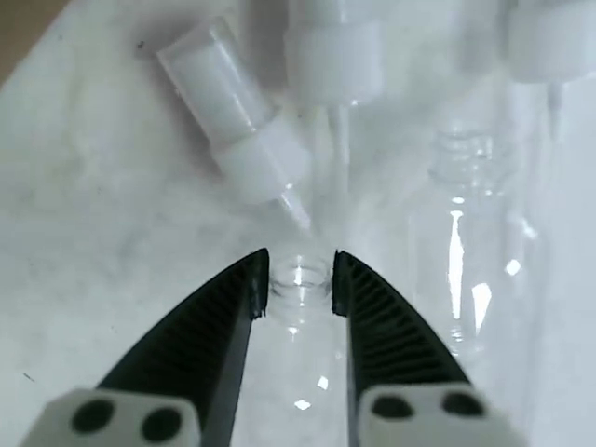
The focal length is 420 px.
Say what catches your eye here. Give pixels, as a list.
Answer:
- bare bottle (300, 283)

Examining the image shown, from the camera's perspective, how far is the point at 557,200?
0.477 feet

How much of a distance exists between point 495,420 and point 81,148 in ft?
0.426

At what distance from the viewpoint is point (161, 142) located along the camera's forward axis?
0.426 ft

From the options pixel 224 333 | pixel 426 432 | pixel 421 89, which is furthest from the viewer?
pixel 421 89

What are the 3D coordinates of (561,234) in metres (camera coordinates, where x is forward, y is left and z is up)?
(0.150, -0.091, -0.004)

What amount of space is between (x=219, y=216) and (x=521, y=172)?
0.103 metres

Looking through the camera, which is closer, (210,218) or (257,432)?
(210,218)

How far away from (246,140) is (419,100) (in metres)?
0.055

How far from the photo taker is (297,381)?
17.2 centimetres

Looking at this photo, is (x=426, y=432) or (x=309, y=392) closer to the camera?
(x=426, y=432)

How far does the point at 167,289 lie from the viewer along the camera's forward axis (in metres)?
0.150

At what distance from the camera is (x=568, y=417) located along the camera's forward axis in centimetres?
18.6

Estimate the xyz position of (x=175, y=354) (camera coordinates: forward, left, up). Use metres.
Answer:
(0.093, 0.029, -0.029)

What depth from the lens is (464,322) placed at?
16.6cm

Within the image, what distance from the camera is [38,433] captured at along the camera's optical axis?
68 mm

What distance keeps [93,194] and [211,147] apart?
0.043 m

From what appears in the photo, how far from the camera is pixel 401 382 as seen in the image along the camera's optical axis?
0.087 meters
